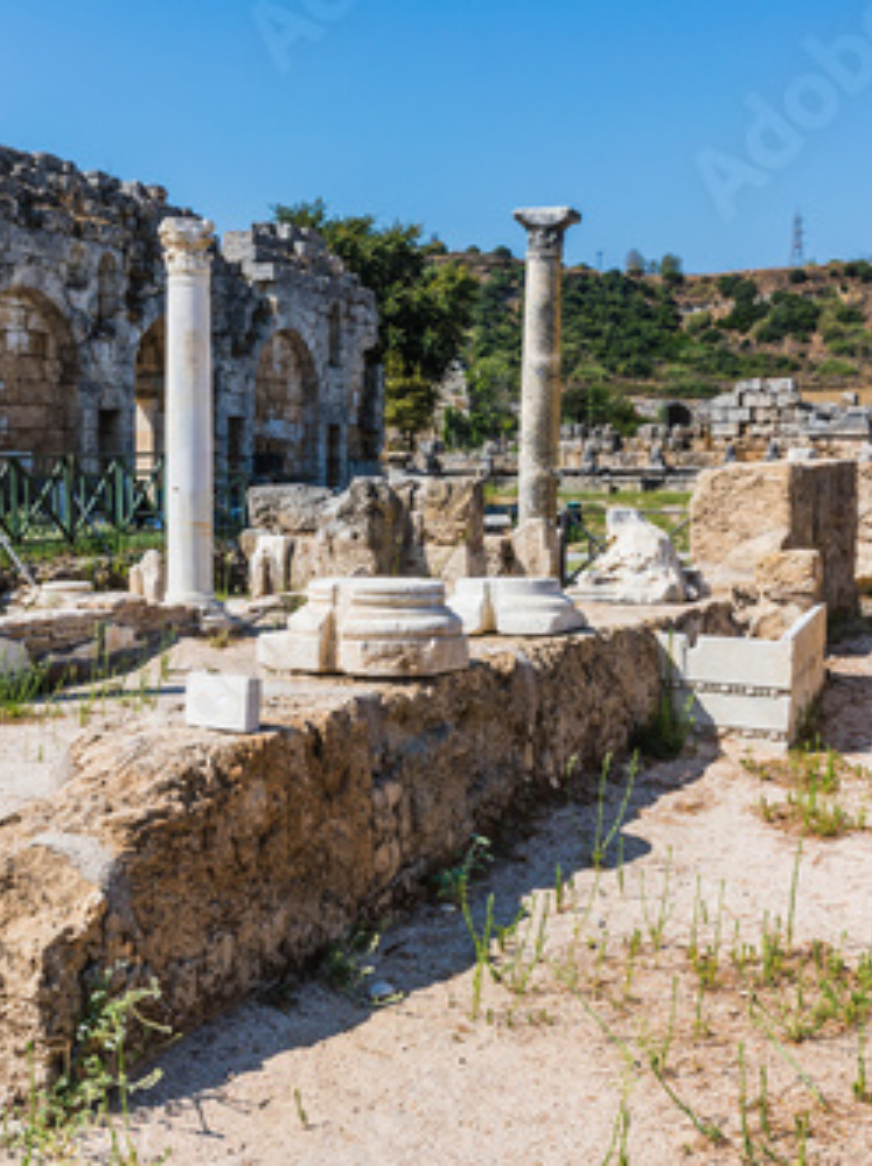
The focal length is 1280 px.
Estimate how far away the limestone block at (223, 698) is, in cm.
420.7
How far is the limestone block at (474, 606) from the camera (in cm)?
679.3
